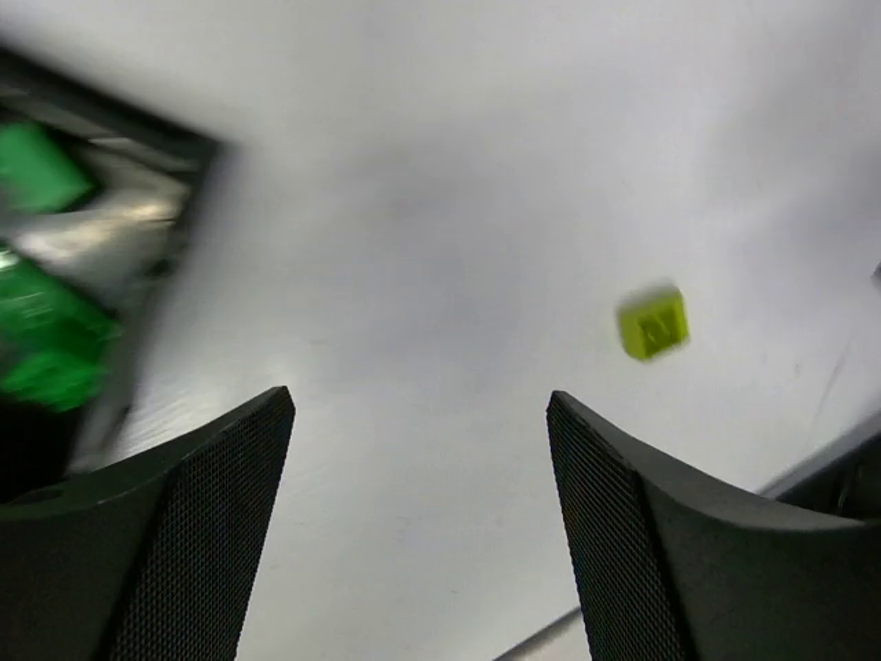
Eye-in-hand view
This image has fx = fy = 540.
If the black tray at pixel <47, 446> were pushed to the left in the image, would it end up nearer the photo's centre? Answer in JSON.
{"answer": "no"}
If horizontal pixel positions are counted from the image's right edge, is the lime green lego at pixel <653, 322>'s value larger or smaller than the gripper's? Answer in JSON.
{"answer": "smaller"}
